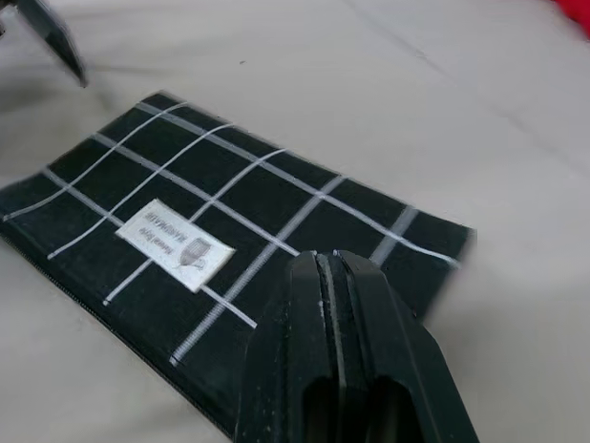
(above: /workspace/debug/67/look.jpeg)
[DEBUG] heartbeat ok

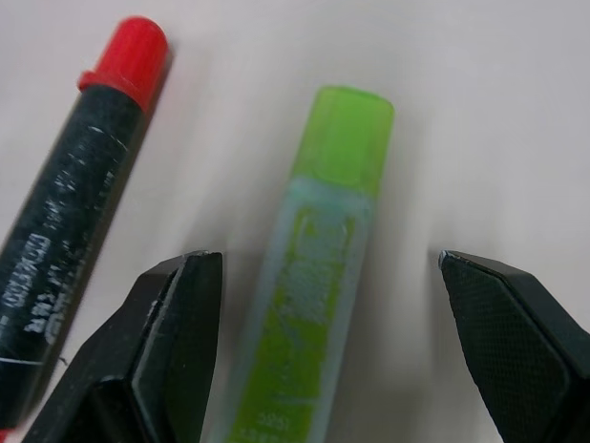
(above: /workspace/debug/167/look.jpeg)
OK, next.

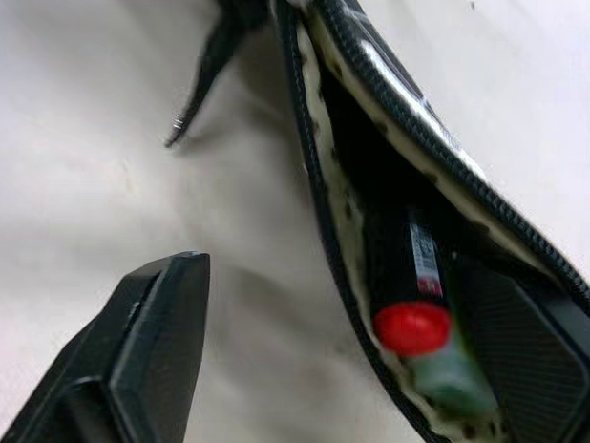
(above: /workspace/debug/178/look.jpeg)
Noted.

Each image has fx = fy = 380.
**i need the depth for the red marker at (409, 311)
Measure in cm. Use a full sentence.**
Along the camera's viewing axis, the red marker at (409, 311) is 8.4 centimeters out.

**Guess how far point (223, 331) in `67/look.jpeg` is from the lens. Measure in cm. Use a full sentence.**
Measured from the camera, point (223, 331) in `67/look.jpeg` is 14.9 centimeters away.

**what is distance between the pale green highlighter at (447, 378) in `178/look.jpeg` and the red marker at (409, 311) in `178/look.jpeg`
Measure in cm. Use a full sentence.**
The real-world distance between the pale green highlighter at (447, 378) in `178/look.jpeg` and the red marker at (409, 311) in `178/look.jpeg` is approximately 2.0 centimeters.

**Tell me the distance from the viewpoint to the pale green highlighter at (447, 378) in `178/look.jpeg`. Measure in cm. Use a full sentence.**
The camera sees the pale green highlighter at (447, 378) in `178/look.jpeg` at a depth of 8.7 centimeters.

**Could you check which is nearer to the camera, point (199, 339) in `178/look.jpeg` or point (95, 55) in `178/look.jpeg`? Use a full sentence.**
Comparing point (199, 339) in `178/look.jpeg` with point (95, 55) in `178/look.jpeg`, the nearer to the camera is point (199, 339) in `178/look.jpeg`.

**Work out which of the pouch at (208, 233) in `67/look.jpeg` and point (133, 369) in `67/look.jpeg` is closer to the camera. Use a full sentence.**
For the pouch at (208, 233) in `67/look.jpeg` versus point (133, 369) in `67/look.jpeg`, closer to the camera is point (133, 369) in `67/look.jpeg`.

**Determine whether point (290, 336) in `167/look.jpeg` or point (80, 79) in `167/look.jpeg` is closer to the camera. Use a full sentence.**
In the depth comparison of point (290, 336) in `167/look.jpeg` and point (80, 79) in `167/look.jpeg`, the closer one is point (290, 336) in `167/look.jpeg`.

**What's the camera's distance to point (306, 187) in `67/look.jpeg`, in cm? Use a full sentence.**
The z-distance from the camera to point (306, 187) in `67/look.jpeg` is 19.8 centimeters.

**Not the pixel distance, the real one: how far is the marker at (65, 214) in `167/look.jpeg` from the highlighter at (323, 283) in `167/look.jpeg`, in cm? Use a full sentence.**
The distance of the marker at (65, 214) in `167/look.jpeg` from the highlighter at (323, 283) in `167/look.jpeg` is about 6.4 centimeters.

